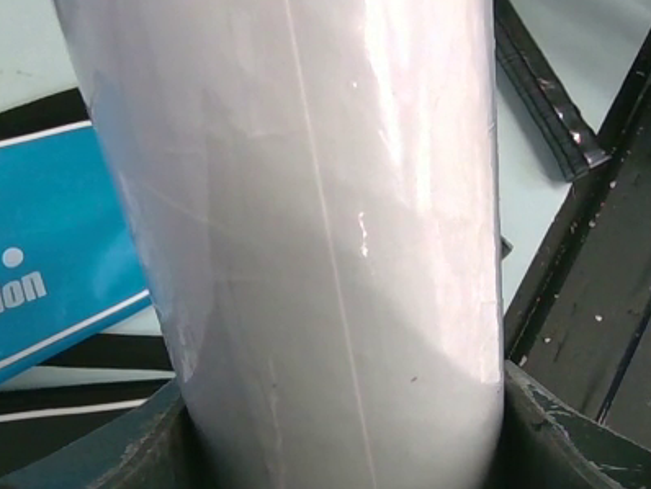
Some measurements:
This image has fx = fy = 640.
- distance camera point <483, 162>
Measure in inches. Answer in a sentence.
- Looking through the camera, point <483, 162> is about 3.7 in away.
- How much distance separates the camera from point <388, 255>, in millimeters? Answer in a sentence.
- Point <388, 255> sits 85 mm from the camera.
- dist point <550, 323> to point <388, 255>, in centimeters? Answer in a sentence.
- Taking depth into account, point <550, 323> and point <388, 255> are 32.8 cm apart.
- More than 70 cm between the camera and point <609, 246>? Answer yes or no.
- no
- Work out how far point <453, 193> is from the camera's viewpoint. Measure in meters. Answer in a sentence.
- Point <453, 193> has a depth from the camera of 0.088 m.
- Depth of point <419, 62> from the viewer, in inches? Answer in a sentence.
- The estimated depth of point <419, 62> from the camera is 3.1 in.
